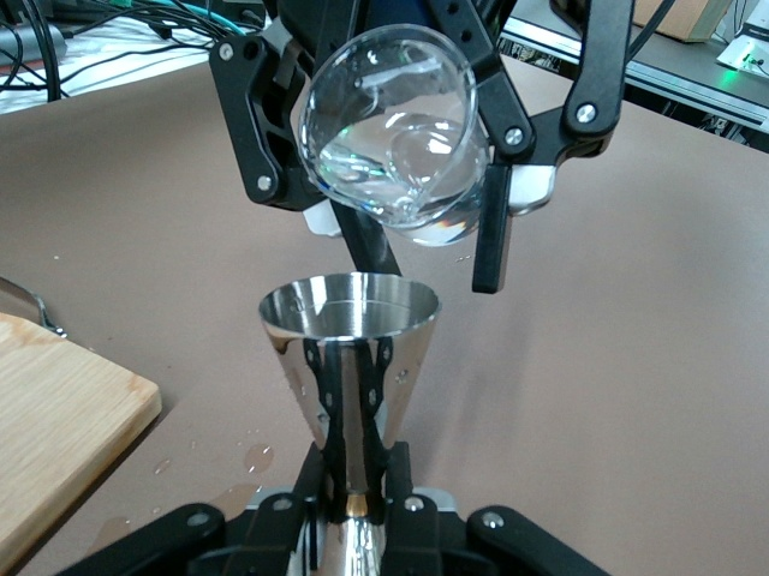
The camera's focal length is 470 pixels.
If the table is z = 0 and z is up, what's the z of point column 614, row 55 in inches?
7.6 inches
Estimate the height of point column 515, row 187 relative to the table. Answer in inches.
5.8 inches
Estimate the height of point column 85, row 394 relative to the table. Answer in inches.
0.7 inches
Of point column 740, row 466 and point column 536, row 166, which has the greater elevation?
point column 536, row 166
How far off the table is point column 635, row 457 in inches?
0.0 inches
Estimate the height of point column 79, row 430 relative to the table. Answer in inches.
0.7 inches
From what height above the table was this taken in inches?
8.5 inches
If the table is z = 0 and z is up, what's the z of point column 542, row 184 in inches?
6.0 inches
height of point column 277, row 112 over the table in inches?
5.4 inches
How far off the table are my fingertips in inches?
2.4 inches
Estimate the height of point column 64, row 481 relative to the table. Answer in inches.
0.7 inches
